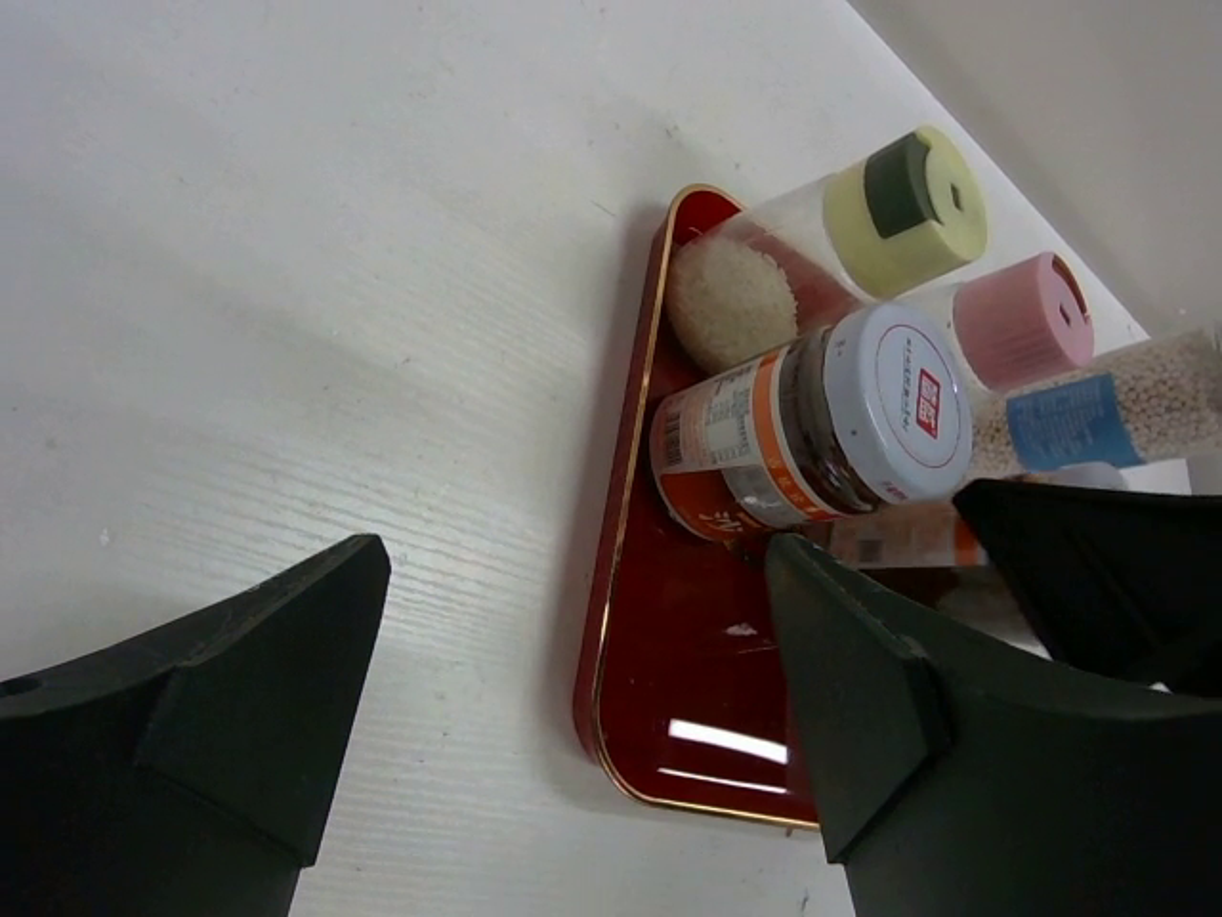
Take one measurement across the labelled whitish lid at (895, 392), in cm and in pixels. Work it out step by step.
Physical span ~ 5.8 cm
Edges: (874, 305), (922, 498)
Apparent span = sqrt((922 - 874)**2 + (498 - 305)**2) = 199 px
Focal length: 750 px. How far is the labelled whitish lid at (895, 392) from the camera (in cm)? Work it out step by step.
Depth = focal length * physical span / apparent span = 750 * 5.8 / 199 = 21.9 cm
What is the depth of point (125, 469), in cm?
17.9
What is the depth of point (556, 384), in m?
0.265
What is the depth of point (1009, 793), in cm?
6.5
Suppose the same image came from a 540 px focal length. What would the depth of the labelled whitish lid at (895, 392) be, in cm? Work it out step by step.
Depth = focal length * physical span / apparent span = 540 * 5.8 / 199 = 15.7 cm
